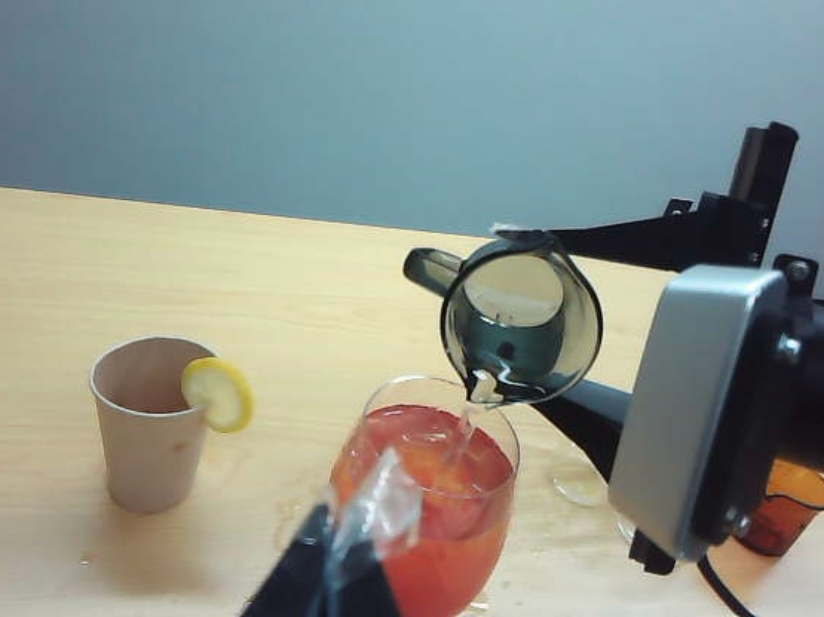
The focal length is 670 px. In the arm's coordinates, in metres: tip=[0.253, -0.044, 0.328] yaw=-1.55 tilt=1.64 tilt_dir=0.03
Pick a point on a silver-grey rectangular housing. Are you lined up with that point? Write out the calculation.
Silver-grey rectangular housing: pixel (692, 401)
Going straight down, the gripper lands: below the image
Offset right in the image ~ 0.081 m
Offset up in the image ~ 0.063 m
Image right, in the arm's axes = (cos(yaw), sin(yaw)) = (cos(-1.55), sin(-1.55)) = (0.021, -1.000)
Image up, in the arm's axes = (-sin(yaw), cos(yaw)) = (1.000, 0.021)
Move = offset right * image right + offset up * image up = 0.081 * (0.021, -1.000) + 0.063 * (1.000, 0.021) = (0.065, -0.080) m
Target = tip + move = (0.253, -0.044) + (0.065, -0.080) = (0.318, -0.124) m
Length of the move = sqrt(0.065**2 + (-0.080)**2) = 0.103 m
Lined up (within 0.02 m)? 0.103 >= 0.02, so no
